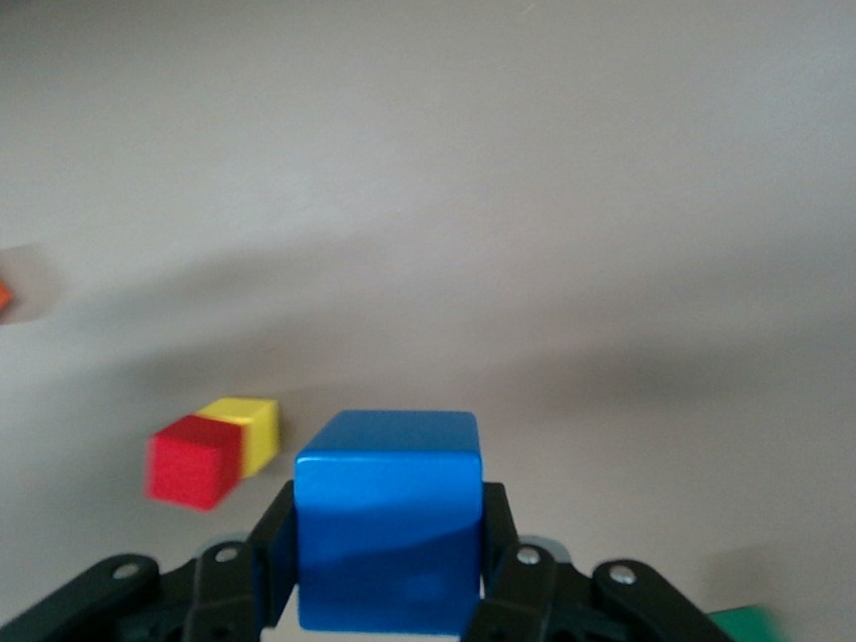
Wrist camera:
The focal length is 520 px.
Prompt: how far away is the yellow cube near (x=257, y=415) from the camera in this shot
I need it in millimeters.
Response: 415 mm

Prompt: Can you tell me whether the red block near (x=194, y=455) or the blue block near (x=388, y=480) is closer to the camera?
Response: The blue block

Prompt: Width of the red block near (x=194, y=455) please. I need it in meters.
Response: 0.063 m

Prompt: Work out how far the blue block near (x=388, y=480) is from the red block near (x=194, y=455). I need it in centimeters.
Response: 27.1 cm

